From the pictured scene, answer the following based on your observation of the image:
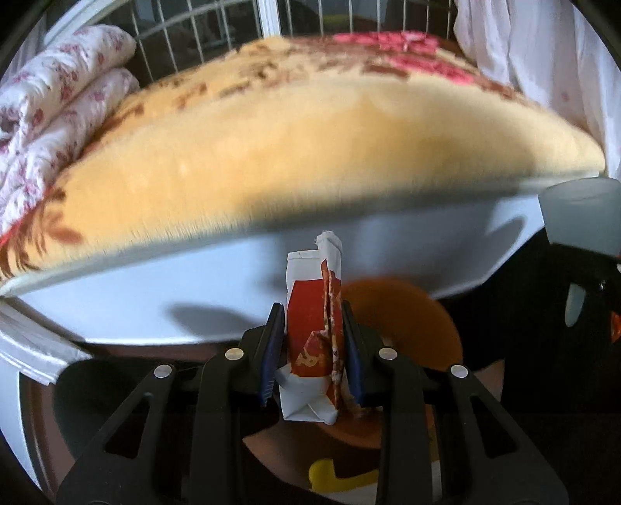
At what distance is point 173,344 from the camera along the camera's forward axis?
0.48 metres

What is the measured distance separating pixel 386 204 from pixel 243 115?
13.4cm

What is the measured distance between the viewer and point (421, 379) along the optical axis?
0.07 m

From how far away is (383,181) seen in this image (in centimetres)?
15.3

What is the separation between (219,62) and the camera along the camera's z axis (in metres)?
0.43

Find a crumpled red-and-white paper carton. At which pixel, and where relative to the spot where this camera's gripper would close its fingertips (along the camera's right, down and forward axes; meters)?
[314, 330], offset (0.001, -0.003, -0.037)

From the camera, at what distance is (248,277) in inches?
11.65

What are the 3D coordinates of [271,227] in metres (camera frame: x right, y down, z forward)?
(-0.030, -0.018, 0.172)

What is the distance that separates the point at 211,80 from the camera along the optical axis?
0.30 m

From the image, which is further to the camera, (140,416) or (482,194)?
(482,194)

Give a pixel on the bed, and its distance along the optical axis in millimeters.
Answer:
[310,155], 142 millimeters

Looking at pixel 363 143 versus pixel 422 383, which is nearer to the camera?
pixel 422 383

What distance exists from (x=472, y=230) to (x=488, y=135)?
0.19 metres

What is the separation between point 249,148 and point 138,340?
572 millimetres

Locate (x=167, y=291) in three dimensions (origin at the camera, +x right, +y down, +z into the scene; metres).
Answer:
(-0.206, 0.055, 0.294)

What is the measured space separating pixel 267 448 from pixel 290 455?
5.7 centimetres

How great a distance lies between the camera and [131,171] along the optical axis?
5.56 inches

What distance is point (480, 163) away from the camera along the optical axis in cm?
14.9

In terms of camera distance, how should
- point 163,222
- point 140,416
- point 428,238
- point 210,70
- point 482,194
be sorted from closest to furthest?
point 140,416 < point 163,222 < point 482,194 < point 428,238 < point 210,70
